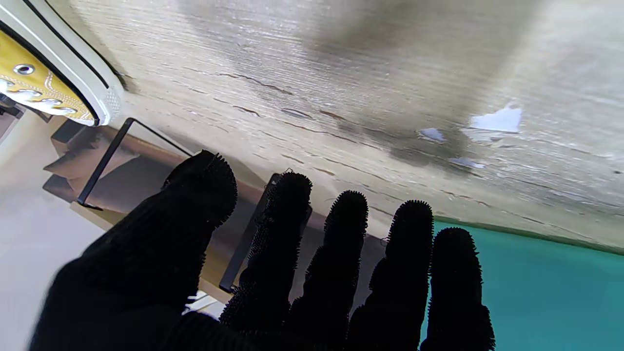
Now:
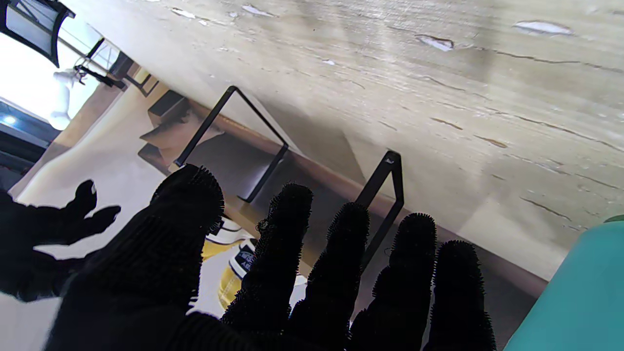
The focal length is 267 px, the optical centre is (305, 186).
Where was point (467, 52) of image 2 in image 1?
[269, 119]
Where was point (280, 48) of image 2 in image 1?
[151, 97]
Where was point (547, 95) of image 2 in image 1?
[329, 148]
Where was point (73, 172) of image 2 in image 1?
out of view
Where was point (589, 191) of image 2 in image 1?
[395, 203]
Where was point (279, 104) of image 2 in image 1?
[175, 133]
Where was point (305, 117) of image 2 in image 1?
[203, 145]
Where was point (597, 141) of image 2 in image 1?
[372, 175]
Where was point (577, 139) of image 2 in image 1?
[362, 173]
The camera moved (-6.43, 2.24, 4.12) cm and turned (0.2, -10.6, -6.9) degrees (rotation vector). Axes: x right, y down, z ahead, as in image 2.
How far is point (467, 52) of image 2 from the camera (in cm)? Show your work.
Same point in image 1: (269, 119)
Lens distortion: small
Corrected for the turn = (269, 119) rotated by (-0.2, 10.6, 6.9) degrees = (327, 119)
Shift in x = 327 - 467 = -140 px
Pixels from centre = 327 - 305 = 22 px
Depth = (focal length * move right - pixels from centre * move ahead) / shift = (267 * (-6.43) - 22 * 4.12) / (-140) = (-1716.81 - 90.64) / (-140) = -1807.45 / (-140) = 12.9 cm
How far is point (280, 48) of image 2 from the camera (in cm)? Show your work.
Same point in image 1: (151, 97)
Lens distortion: small
Corrected for the turn = (151, 97) rotated by (-0.2, 10.6, 6.9) degrees = (222, 91)
Shift in x = 222 - 280 = -58 px
Pixels from centre = 222 - 305 = -83 px
Depth = (focal length * move right - pixels from centre * move ahead) / shift = (267 * (-6.43) - (-83) * 4.12) / (-58) = (-1716.81 - (-341.96)) / (-58) = -1374.85 / (-58) = 23.7 cm
